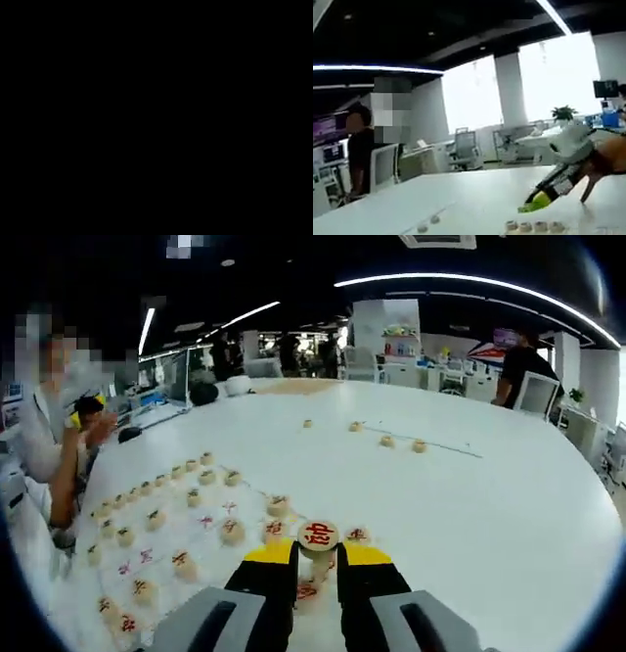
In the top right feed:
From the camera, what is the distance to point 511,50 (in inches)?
204.87

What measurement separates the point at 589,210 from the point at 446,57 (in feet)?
18.403

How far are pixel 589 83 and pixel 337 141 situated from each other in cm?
447.2

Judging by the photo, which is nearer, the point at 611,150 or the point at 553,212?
the point at 611,150

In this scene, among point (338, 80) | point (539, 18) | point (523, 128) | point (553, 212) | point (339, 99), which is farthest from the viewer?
point (339, 99)

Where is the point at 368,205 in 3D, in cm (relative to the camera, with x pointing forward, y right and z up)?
(88.2, -43.4, -33.7)

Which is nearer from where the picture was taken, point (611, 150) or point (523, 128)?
point (611, 150)

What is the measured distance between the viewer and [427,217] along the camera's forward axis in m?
0.629

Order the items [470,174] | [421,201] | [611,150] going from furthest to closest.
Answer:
[470,174] > [421,201] > [611,150]

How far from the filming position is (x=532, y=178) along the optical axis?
0.816 meters

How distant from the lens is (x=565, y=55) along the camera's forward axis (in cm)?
454.8

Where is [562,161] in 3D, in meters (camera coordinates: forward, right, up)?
(0.452, 0.188, -0.088)

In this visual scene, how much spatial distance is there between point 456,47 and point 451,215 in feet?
15.375

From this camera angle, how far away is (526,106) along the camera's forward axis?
5014mm

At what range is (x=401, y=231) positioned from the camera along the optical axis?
0.562m

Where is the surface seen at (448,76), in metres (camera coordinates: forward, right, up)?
(6.195, -0.566, 1.060)

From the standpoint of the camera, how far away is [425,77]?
6476 mm

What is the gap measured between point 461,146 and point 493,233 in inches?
165.70

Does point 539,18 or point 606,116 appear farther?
point 539,18

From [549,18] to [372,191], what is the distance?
13.261ft

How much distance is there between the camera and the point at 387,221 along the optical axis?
2.140 ft

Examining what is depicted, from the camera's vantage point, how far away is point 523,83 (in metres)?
5.065

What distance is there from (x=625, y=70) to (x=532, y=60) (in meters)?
1.953
